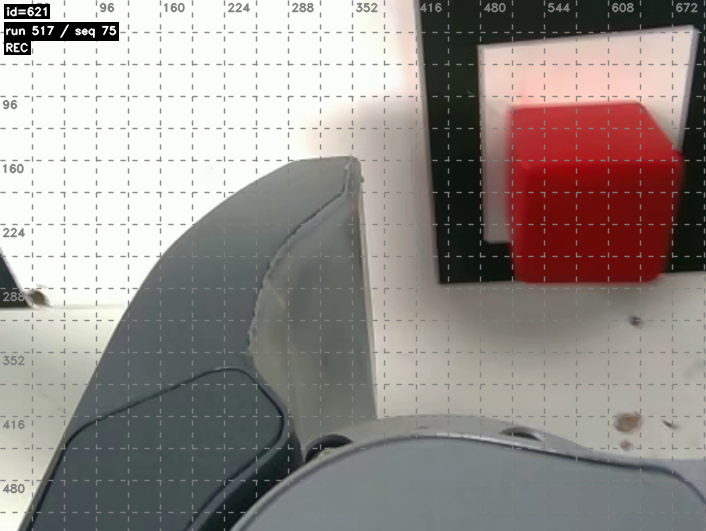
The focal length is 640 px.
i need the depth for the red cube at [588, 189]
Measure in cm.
About 16.9 cm.
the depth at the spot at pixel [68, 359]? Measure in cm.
About 28.4 cm.
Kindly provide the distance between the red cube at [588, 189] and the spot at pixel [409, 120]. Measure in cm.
About 6.2 cm.
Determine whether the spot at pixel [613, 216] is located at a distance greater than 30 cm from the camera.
No.
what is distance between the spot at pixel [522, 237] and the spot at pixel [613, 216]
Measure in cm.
About 2.5 cm.
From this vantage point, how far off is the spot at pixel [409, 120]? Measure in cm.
About 20.4 cm.
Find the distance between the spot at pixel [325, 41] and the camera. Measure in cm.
About 19.2 cm.
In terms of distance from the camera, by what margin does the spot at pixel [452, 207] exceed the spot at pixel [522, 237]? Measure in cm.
About 4.0 cm.
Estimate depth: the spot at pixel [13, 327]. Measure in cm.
About 27.6 cm.
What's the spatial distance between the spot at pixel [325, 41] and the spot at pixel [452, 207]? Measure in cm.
About 7.1 cm.
